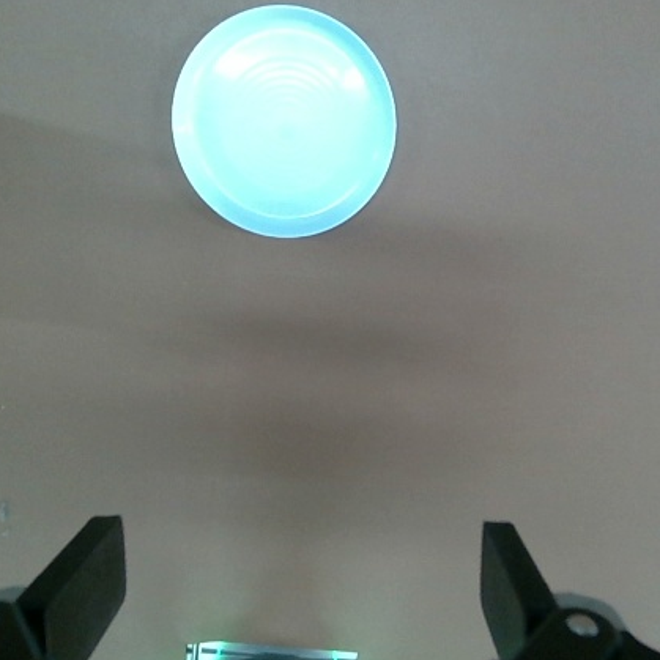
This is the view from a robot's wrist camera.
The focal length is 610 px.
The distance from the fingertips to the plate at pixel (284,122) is 422 mm.
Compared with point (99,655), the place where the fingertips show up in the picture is higher.
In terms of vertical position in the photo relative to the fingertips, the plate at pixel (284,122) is further up.
